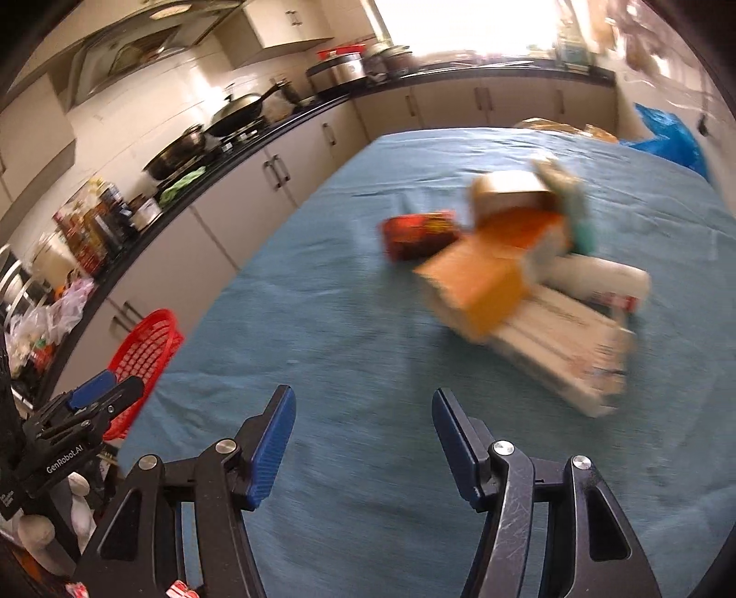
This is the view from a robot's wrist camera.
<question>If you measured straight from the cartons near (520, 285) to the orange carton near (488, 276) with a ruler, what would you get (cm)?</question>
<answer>Close to 2.3 centimetres.</answer>
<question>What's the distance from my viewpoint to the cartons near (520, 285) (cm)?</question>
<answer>Roughly 14.2 centimetres from the viewpoint.</answer>
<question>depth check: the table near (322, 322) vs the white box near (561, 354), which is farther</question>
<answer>The table, by depth.</answer>
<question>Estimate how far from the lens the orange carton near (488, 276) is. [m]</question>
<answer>Maybe 0.139 metres.</answer>
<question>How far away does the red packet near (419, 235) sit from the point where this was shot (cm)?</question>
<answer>The depth is 20.8 centimetres.</answer>
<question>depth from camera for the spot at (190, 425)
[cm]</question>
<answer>The spot at (190, 425) sits about 19.0 centimetres away.</answer>
